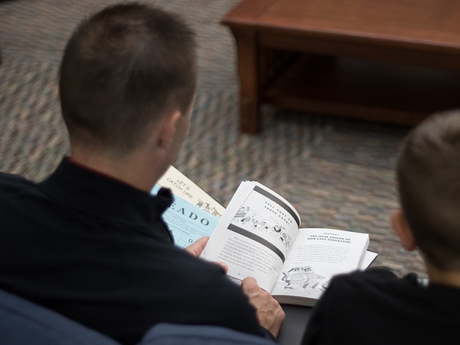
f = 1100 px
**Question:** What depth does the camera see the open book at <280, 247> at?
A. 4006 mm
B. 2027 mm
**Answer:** B.

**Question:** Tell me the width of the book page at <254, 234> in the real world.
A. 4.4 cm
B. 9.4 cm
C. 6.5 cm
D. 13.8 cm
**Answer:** D.

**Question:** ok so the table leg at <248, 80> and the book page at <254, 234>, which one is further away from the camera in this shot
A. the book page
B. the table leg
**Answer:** B.

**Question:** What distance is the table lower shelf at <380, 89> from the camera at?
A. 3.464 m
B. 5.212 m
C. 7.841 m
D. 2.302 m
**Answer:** A.

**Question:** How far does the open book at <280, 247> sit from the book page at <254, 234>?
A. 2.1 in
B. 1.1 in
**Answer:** A.

